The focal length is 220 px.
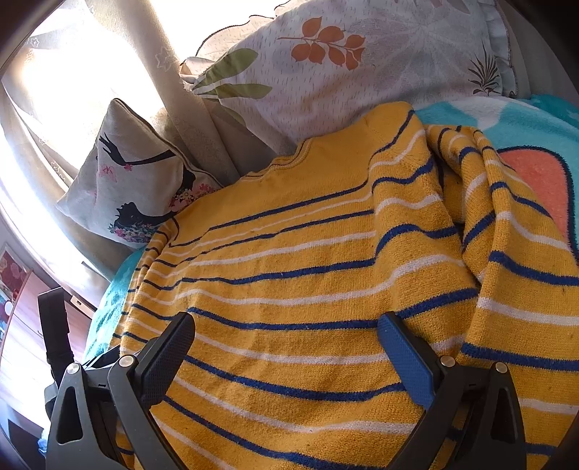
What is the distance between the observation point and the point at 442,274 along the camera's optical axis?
87 millimetres

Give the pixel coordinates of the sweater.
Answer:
(290, 260)

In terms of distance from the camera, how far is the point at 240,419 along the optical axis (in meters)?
0.103

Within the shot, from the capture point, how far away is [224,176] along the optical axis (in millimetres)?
396

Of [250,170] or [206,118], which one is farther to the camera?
[250,170]

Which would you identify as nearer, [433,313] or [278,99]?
[433,313]

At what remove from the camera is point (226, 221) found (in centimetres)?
27.0

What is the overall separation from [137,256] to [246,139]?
39.3cm

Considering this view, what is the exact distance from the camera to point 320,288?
5.50 inches

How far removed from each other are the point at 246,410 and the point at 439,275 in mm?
129

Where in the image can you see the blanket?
(536, 170)

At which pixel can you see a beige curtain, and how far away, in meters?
(188,119), 0.294 meters

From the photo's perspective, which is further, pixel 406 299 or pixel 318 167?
pixel 318 167

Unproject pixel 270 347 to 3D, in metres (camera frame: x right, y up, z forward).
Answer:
(-0.010, -0.063, 0.130)

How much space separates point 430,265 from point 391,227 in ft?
0.111

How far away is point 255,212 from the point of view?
0.798ft

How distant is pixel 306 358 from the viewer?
113 millimetres

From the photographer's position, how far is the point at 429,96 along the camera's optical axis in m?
0.178

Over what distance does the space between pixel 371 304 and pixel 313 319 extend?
35 millimetres

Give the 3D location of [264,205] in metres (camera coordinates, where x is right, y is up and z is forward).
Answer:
(-0.024, 0.047, 0.242)
